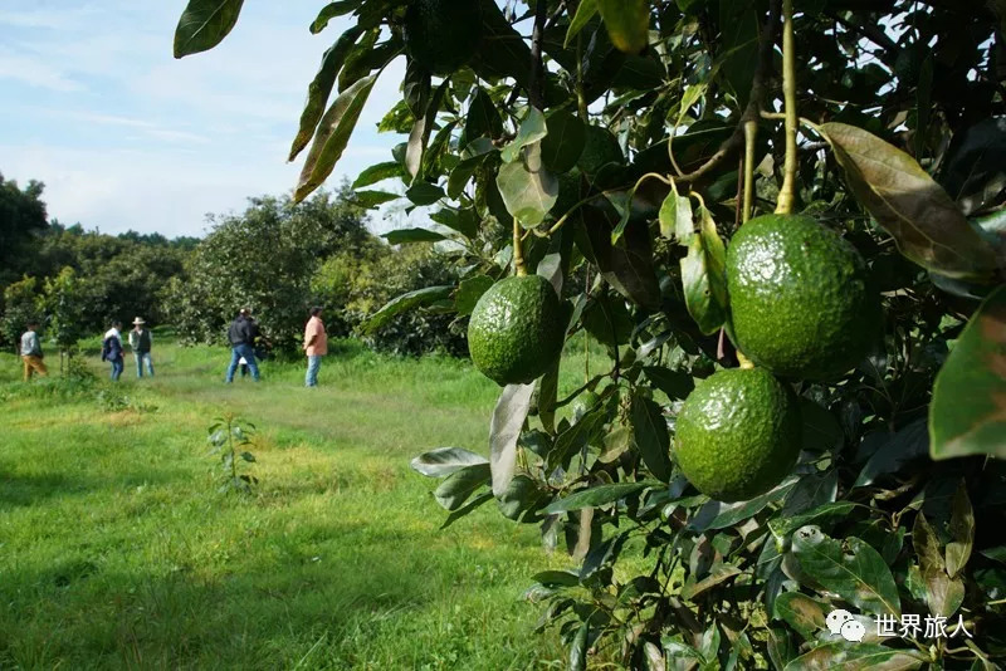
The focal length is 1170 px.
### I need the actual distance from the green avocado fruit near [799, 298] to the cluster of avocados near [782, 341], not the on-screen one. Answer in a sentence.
The distance from the green avocado fruit near [799, 298] to the cluster of avocados near [782, 341] is 0.025 meters.

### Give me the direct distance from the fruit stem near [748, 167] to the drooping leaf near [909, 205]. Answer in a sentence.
The distance from the fruit stem near [748, 167] to the drooping leaf near [909, 205] is 0.092 meters.

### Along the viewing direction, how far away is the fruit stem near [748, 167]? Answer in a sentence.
From the viewpoint of this photo, the fruit stem near [748, 167] is 0.651 meters away.

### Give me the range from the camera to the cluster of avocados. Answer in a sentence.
The photo places the cluster of avocados at a depth of 0.645 meters.

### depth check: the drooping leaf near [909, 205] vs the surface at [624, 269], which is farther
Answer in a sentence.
Of the pair the drooping leaf near [909, 205] and the surface at [624, 269], the one farther out is the surface at [624, 269].

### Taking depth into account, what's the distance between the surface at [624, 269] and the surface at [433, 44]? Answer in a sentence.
Measured point to point, the surface at [624, 269] and the surface at [433, 44] are 0.205 meters apart.

